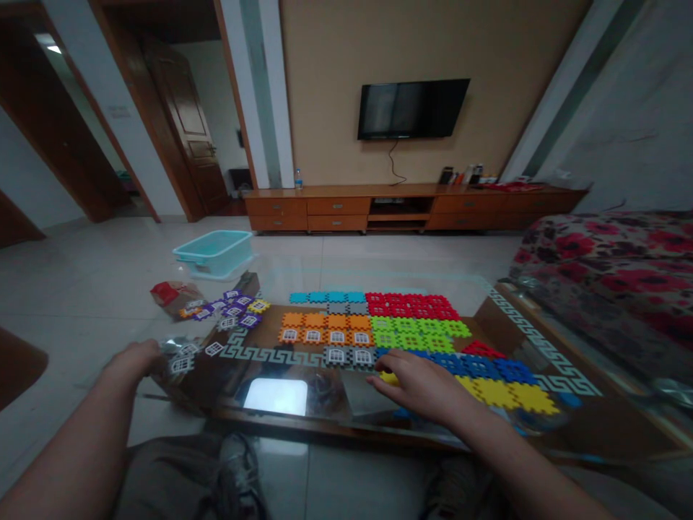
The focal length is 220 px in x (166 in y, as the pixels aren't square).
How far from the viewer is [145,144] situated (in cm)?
169.5

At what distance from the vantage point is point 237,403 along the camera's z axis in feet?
2.076

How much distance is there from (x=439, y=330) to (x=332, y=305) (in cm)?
25.7

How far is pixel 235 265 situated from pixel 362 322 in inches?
19.34

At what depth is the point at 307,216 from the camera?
1.868 m

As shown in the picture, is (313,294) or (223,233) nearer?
(313,294)

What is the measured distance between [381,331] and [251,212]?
1.701 meters

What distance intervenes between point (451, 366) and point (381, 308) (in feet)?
0.679

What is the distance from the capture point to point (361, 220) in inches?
78.26

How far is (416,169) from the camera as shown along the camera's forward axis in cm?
206.8

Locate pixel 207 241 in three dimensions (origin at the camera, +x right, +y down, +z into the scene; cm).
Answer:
(-51.4, -9.1, 75.3)

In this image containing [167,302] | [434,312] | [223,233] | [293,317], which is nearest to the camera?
[293,317]

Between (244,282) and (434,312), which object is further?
(244,282)

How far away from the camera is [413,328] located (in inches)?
21.81

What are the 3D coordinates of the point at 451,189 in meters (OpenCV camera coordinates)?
(0.945, -0.862, 2.251)

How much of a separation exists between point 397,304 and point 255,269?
2261 millimetres

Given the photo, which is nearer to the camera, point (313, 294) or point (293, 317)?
point (293, 317)

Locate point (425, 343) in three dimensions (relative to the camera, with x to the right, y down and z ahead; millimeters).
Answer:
(164, 235, 516)

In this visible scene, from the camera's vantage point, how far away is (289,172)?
1.971 metres

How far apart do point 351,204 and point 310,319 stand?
156.3cm

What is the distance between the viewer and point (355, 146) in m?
1.894

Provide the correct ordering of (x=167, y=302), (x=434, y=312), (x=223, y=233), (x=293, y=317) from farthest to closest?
(x=167, y=302)
(x=223, y=233)
(x=434, y=312)
(x=293, y=317)

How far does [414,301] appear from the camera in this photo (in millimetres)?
655
